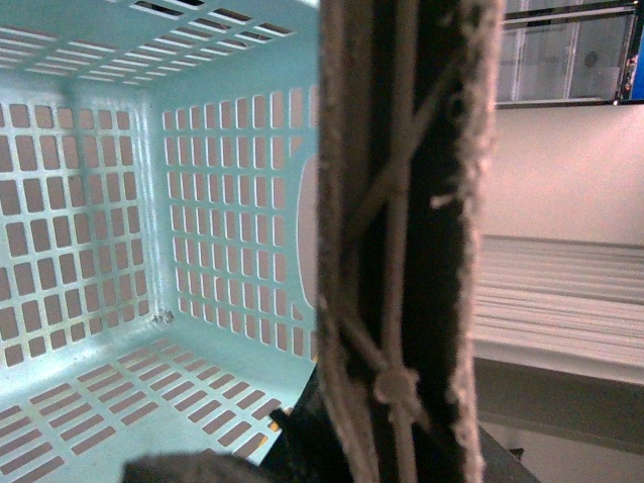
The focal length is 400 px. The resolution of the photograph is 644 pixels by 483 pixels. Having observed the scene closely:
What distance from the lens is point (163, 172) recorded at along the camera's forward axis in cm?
32.7

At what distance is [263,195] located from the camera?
0.284 metres

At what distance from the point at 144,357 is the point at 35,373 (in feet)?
0.239

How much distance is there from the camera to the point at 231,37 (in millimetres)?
217

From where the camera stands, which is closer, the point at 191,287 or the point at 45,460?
the point at 45,460

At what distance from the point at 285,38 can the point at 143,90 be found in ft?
0.464

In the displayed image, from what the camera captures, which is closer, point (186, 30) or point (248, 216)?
point (186, 30)

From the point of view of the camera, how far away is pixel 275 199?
0.279 meters

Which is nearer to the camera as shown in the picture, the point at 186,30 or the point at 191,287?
the point at 186,30

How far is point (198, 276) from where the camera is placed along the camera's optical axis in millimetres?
339

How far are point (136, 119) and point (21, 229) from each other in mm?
114

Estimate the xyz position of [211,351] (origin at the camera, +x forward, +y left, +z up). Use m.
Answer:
(0.333, 0.092, -0.091)

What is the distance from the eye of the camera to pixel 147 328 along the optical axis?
0.352 m

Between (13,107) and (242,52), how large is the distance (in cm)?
14.5

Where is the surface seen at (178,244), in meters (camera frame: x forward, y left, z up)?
(0.342, 0.122, -0.002)

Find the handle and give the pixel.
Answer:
[404, 202]

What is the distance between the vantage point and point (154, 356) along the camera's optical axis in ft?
1.070

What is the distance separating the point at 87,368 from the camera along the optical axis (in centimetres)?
30.5
